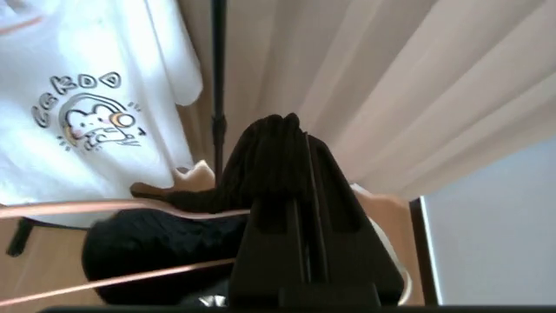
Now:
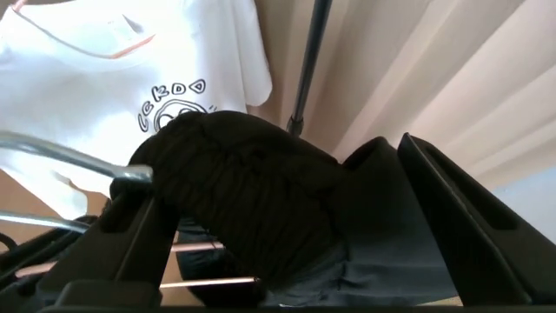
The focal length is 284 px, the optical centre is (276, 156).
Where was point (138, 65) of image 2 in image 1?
[26, 49]
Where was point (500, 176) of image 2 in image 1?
[432, 180]
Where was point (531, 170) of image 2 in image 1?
[457, 174]
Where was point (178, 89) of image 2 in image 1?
[87, 81]
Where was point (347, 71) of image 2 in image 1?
[281, 73]
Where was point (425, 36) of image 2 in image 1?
[350, 41]
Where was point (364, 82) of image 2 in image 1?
[297, 84]
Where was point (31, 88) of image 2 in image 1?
out of view
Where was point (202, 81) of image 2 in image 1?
[116, 74]
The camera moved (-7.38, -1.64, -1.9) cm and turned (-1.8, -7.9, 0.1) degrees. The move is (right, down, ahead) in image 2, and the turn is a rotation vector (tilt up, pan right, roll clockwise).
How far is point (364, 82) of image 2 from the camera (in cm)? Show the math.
Match in image 1: (297, 84)
Lens distortion: small
Without the rotation = (297, 84) rotated by (1.8, 7.9, -0.1) degrees = (337, 73)
Parallax in x = 337 - 364 = -27 px
Pixels from centre = 337 - 276 = 61 px
Depth = (focal length * move right - pixels from centre * move ahead) / parallax = (284 * (-7.38) - 61 * (-1.9)) / (-27) = (-2095.92 - (-115.9)) / (-27) = -1980.02 / (-27) = 73.3 cm
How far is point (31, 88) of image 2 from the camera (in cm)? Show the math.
Match in image 1: out of view, so can't triangulate
Depth by eye ~ 35.8 cm
